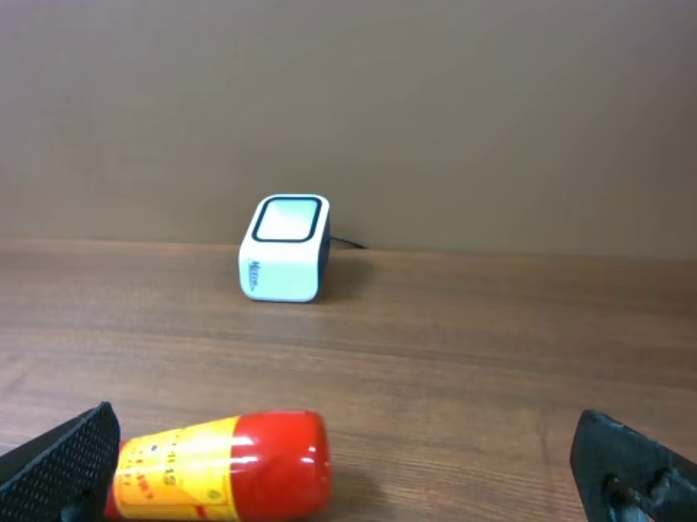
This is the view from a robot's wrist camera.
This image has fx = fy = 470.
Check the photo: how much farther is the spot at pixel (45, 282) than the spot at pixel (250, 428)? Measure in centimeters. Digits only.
35.2
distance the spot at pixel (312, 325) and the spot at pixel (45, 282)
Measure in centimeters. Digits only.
37.9
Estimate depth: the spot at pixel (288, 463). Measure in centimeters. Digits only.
23.7
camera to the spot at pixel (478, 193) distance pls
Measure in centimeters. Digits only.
59.0
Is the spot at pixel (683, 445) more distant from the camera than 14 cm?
Yes.
